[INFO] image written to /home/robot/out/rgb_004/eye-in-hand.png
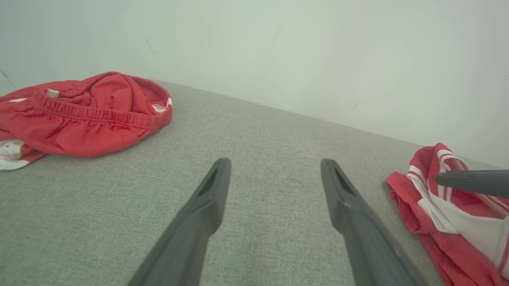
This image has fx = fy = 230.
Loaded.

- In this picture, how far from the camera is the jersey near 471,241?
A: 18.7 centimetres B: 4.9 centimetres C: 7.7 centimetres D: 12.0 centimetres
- A: 18.7 centimetres
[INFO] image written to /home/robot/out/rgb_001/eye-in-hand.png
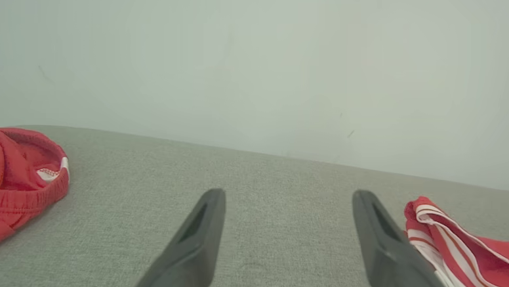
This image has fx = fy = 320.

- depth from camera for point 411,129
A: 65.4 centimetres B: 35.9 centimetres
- A: 65.4 centimetres
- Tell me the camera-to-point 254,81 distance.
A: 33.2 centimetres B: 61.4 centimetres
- B: 61.4 centimetres
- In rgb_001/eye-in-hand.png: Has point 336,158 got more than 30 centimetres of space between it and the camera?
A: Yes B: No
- A: Yes
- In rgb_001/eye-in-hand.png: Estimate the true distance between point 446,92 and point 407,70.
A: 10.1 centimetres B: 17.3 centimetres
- A: 10.1 centimetres
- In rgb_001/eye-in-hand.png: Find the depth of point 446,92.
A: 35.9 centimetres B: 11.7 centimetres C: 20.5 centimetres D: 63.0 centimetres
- D: 63.0 centimetres
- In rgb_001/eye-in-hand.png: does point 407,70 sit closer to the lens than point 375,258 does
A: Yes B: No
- B: No
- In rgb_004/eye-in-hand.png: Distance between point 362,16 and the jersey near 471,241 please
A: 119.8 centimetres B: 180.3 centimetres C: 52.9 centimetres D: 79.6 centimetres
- C: 52.9 centimetres
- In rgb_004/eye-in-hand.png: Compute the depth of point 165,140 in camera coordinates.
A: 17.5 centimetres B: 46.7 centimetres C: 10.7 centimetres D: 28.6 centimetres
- D: 28.6 centimetres
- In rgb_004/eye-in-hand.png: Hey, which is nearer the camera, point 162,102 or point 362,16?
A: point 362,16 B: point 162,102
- B: point 162,102
